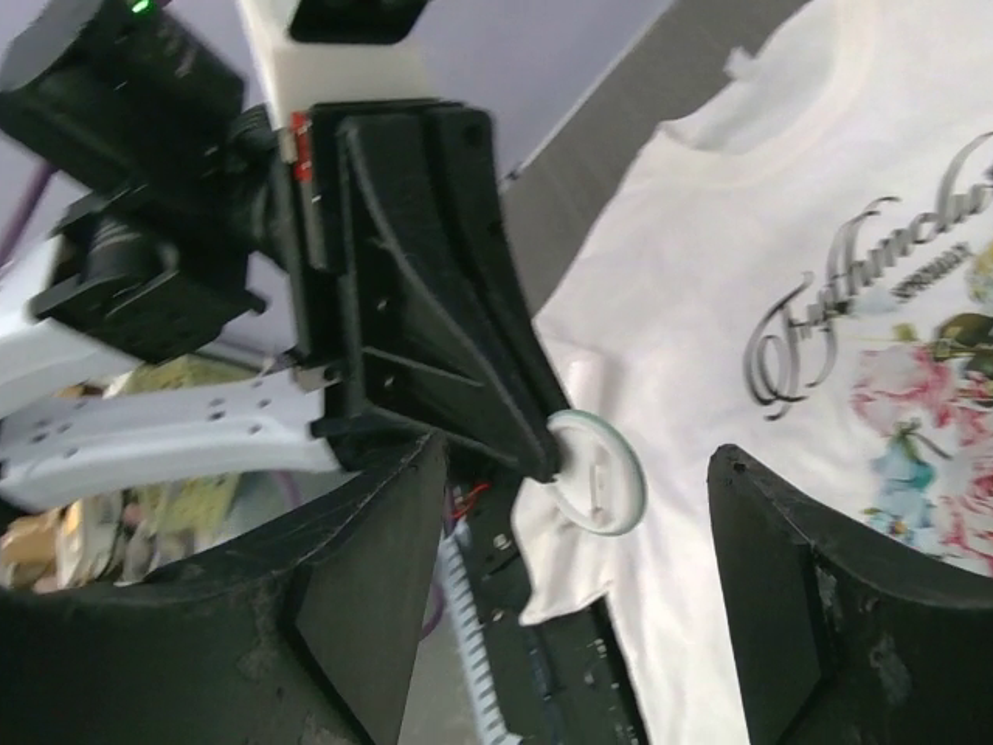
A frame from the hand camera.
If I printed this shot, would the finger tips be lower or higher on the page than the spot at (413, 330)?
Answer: lower
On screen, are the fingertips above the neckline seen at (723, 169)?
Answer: no
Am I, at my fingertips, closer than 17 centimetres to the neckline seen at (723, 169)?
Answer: no
